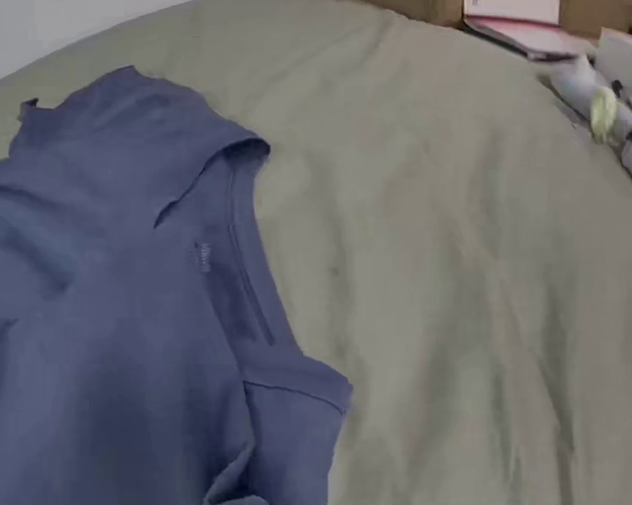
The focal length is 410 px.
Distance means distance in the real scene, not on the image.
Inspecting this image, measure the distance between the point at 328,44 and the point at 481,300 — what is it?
40.5 centimetres

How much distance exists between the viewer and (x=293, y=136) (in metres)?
0.318

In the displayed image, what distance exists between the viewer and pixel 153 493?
129 millimetres

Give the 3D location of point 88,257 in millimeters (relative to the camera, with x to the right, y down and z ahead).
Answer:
(-133, -3, 221)

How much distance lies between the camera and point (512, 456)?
0.470 ft

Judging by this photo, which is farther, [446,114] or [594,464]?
[446,114]

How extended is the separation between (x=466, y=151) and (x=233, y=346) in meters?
0.229

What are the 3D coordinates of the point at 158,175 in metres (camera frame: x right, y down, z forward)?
(-0.106, -0.058, 0.274)

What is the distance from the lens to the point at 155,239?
0.226 metres

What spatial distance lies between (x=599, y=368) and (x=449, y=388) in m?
0.083

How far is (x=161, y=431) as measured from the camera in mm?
145

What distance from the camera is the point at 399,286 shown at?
20.8 centimetres

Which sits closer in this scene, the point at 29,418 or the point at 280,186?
the point at 29,418

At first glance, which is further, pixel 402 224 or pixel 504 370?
pixel 402 224

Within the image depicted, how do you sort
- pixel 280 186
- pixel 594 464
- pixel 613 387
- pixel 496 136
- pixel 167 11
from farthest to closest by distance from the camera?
pixel 167 11 → pixel 496 136 → pixel 280 186 → pixel 613 387 → pixel 594 464

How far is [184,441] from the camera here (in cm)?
14.3

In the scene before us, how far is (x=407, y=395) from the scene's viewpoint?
16.5 cm

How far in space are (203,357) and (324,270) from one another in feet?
0.264

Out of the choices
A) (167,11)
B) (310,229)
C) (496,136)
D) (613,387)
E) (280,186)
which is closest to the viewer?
(613,387)

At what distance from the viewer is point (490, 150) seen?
30.1cm

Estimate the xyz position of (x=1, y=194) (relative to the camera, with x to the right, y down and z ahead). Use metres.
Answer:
(-0.275, -0.071, 0.300)

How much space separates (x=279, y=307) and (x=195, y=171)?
0.128 m

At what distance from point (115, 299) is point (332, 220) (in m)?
0.129
